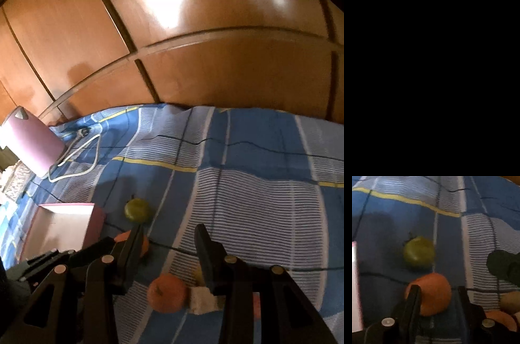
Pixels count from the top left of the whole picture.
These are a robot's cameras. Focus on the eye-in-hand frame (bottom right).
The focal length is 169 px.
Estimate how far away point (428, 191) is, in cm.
23.0
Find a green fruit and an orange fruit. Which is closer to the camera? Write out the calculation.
Green fruit: at (418, 252), depth ≈ 15.8 cm
Orange fruit: at (434, 296), depth ≈ 13.7 cm
Depths: 13.7 < 15.8
Closer to the camera: orange fruit
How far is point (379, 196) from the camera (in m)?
0.205
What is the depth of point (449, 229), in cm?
21.6
